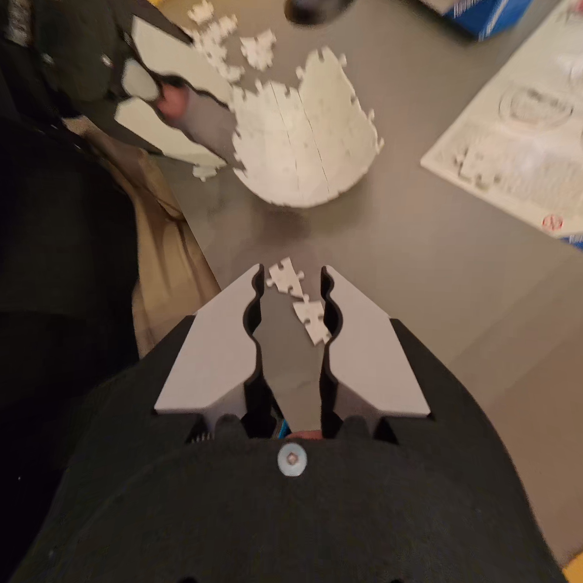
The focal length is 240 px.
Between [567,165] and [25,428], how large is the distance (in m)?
0.45

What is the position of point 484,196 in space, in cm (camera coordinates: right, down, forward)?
(16.1, -7.9, 20.4)

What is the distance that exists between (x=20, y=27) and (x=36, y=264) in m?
0.16

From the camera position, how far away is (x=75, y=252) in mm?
218

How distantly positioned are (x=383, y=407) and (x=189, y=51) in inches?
10.93

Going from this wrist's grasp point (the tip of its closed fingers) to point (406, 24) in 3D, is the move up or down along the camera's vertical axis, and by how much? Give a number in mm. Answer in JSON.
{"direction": "up", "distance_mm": 264}

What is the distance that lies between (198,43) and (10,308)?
386 mm

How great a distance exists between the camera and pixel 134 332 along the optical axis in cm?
25.9

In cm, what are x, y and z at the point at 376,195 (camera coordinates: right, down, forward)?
(8.0, -9.0, 22.8)

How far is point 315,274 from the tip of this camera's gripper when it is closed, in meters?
0.08

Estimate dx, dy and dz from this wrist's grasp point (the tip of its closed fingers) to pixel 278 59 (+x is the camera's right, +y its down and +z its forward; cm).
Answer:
(-1.6, -26.2, 13.9)

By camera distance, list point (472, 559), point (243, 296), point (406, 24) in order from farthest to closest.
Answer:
1. point (406, 24)
2. point (243, 296)
3. point (472, 559)

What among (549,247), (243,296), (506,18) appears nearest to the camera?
(243,296)

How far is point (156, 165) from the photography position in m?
0.33

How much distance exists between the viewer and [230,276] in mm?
251

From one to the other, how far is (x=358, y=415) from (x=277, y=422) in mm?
173

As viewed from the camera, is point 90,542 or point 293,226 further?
point 293,226

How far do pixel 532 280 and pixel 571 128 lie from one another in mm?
131

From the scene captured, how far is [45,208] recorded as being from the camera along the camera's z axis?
0.681 feet

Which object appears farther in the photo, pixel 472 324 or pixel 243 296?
pixel 472 324

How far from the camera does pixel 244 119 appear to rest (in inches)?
8.59

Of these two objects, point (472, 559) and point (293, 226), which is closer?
point (472, 559)

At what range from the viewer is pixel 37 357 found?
179mm

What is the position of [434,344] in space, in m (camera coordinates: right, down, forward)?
(0.112, 0.041, 0.192)

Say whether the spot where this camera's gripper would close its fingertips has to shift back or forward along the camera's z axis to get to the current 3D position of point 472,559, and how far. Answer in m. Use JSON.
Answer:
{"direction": "back", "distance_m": 0.114}

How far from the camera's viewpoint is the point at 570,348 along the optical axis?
0.559 ft

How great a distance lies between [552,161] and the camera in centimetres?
19.6
